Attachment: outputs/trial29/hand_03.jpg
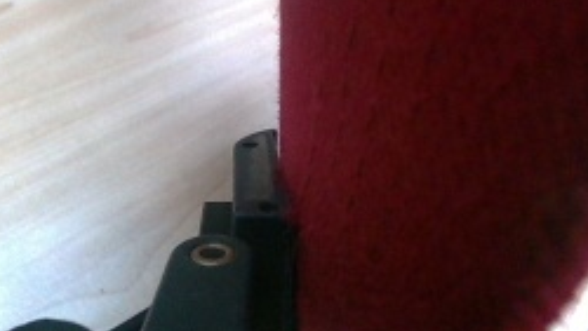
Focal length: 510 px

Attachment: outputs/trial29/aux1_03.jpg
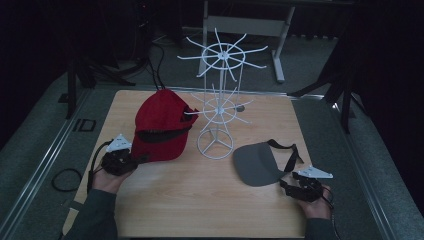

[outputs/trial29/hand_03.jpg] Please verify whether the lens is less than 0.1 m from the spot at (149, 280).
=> Nope.
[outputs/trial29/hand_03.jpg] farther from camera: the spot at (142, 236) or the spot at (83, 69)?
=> The spot at (83, 69).
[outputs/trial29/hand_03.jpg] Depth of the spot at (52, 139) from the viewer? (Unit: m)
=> Approx. 0.207 m.
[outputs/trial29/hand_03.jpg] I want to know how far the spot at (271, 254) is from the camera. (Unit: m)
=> Approx. 0.085 m.
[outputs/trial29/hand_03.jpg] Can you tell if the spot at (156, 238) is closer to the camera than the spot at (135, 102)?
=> Yep.
